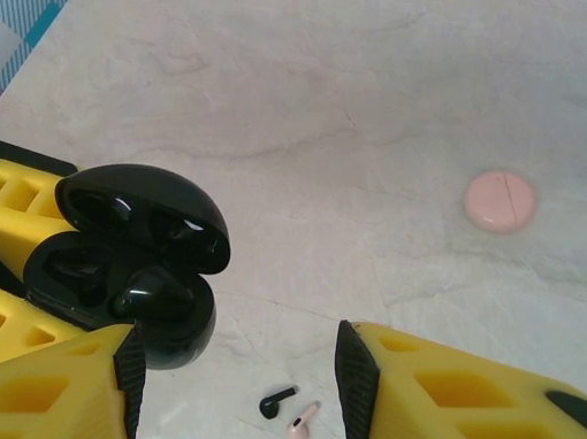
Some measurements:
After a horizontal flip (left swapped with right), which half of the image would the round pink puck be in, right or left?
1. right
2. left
2.
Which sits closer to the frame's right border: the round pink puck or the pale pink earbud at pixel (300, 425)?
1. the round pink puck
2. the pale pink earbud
1.
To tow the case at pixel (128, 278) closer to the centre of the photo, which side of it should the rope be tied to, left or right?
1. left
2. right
2.
